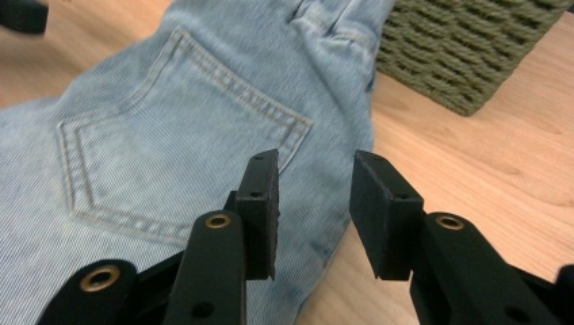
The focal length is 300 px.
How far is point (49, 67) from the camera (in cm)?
22.6
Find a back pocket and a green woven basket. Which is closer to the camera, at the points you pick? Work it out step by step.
Back pocket: pixel (165, 171), depth ≈ 13.4 cm
Green woven basket: pixel (456, 44), depth ≈ 19.2 cm
Compare the depths: 13.4 < 19.2
Closer: back pocket
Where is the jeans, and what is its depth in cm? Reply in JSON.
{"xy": [245, 81], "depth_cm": 16.0}
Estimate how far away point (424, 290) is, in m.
0.068
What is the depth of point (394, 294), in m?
0.148
